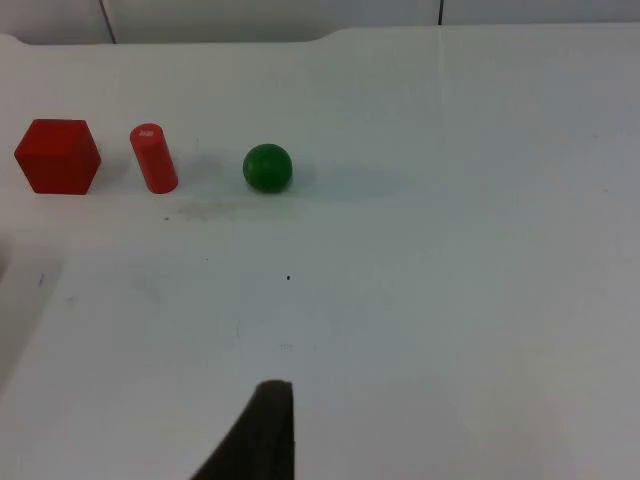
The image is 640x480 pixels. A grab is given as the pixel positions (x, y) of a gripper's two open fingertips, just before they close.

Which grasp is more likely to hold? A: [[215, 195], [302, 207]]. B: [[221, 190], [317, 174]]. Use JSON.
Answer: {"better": "B", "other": "misses"}

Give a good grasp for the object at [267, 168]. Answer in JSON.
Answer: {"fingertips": [[229, 170], [311, 184]]}

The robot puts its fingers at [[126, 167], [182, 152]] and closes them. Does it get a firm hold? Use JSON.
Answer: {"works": true}

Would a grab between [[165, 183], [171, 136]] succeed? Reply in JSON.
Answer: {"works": true}

